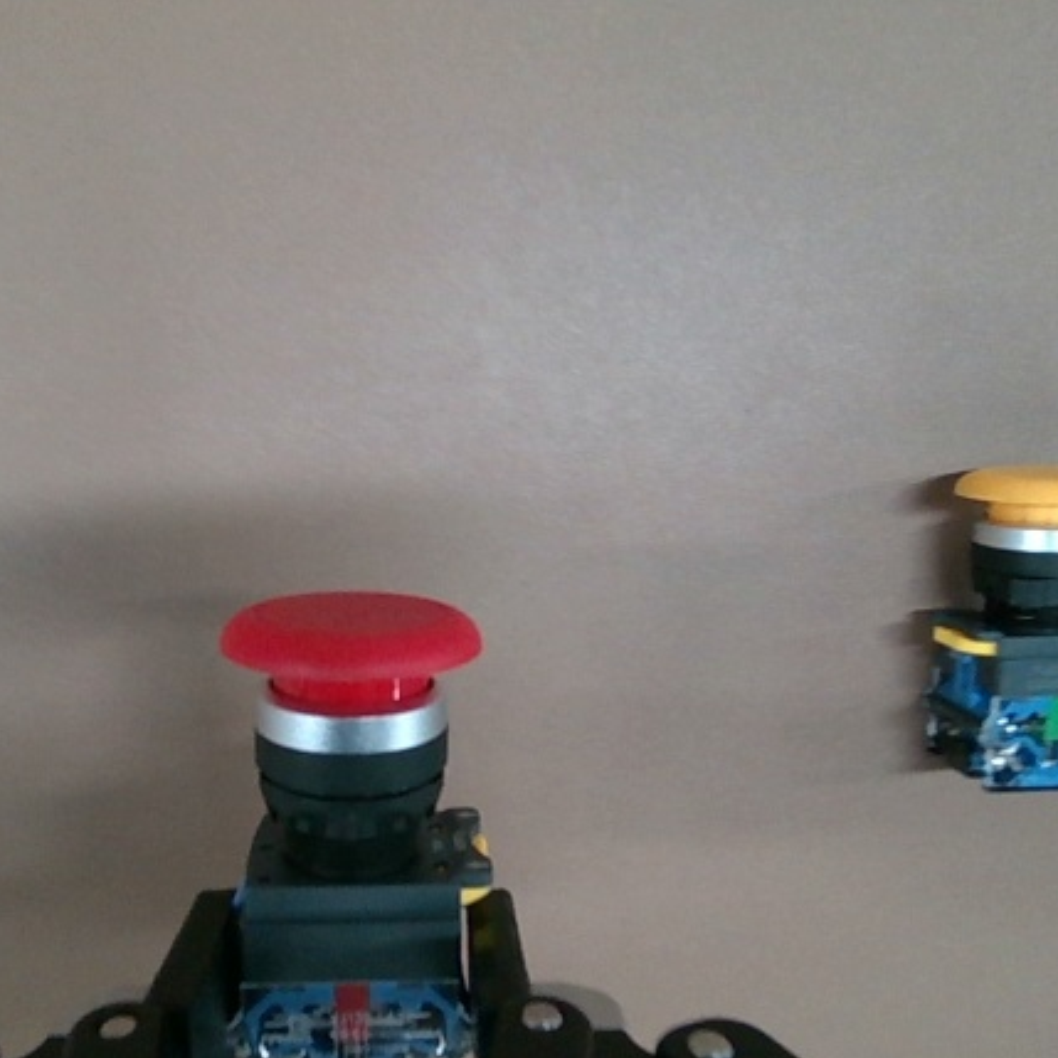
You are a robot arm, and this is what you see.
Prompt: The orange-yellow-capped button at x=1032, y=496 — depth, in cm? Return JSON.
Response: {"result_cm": 21.9}

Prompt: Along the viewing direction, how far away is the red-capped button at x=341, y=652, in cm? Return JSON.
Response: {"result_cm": 12.9}

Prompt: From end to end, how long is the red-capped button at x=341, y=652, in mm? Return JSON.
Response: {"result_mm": 36}

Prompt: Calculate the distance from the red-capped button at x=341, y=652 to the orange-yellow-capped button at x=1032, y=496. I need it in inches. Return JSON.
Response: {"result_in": 7.1}

